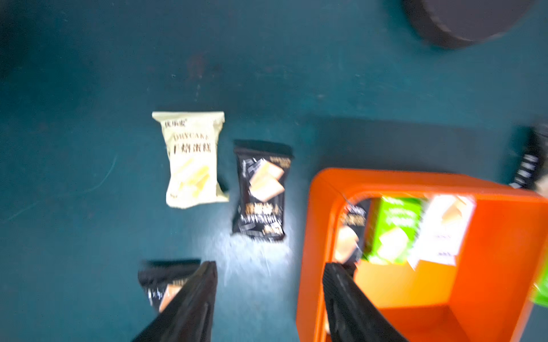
Input: How far sideways must you move the gripper to be aligned with the white cookie packet at (x=191, y=131)?
A) 0.06 m to the left
B) 0.06 m to the right
Output: A
Input: How far the fingers are from the orange storage box at (x=467, y=302)?
A) 0.25 m
B) 0.48 m
Output: A
Input: Need the vertical delta between the gripper's pointing axis and the white cookie packet at (x=191, y=131) in end-effector coordinates.
A) 0.04 m up
B) 0.04 m down
Output: A
Input: Find the distance between the white cookie packet at (x=191, y=131) and the camera.
A) 0.31 m
B) 0.15 m
Output: B
